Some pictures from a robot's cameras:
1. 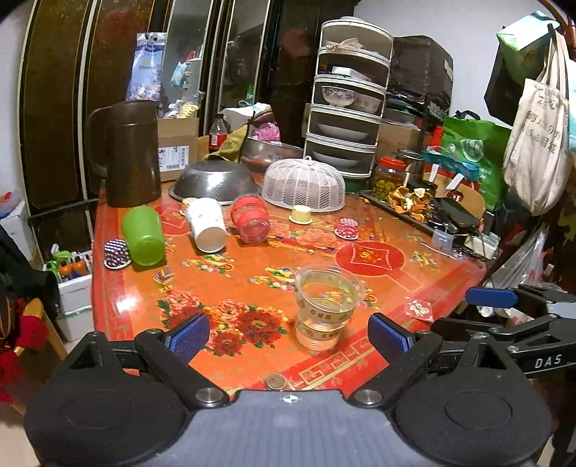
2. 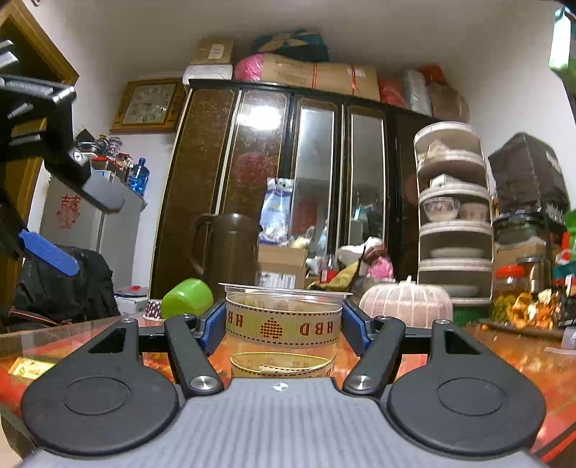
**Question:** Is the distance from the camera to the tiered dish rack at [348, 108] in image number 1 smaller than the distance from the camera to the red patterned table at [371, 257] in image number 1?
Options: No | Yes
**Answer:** No

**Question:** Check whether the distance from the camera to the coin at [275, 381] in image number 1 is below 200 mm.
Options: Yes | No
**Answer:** No

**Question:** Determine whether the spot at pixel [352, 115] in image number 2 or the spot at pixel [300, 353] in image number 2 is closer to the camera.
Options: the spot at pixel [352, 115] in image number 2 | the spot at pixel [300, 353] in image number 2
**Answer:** the spot at pixel [300, 353] in image number 2

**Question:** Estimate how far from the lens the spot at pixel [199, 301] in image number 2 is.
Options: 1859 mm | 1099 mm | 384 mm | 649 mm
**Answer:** 384 mm

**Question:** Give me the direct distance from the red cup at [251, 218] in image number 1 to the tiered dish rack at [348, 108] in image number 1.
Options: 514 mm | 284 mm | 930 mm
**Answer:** 514 mm

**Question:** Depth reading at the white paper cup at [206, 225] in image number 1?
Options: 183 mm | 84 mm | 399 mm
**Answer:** 399 mm

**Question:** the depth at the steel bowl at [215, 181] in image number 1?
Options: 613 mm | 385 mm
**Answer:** 613 mm

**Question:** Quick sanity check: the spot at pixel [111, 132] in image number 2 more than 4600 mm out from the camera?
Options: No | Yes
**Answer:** No

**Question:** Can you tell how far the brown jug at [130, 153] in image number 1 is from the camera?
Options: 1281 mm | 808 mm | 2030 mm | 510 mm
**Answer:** 510 mm

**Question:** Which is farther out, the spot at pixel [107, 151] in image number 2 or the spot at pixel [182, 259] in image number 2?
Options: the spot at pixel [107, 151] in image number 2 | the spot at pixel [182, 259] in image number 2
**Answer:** the spot at pixel [107, 151] in image number 2

